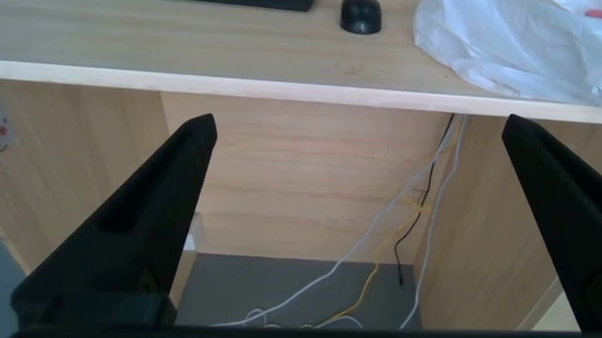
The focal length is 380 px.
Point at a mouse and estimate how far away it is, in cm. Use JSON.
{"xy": [359, 7], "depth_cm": 45.2}
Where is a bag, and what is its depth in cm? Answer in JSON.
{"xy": [543, 31], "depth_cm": 31.1}
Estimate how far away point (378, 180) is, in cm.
104.8
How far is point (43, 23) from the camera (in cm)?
40.8
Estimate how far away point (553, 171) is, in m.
0.103
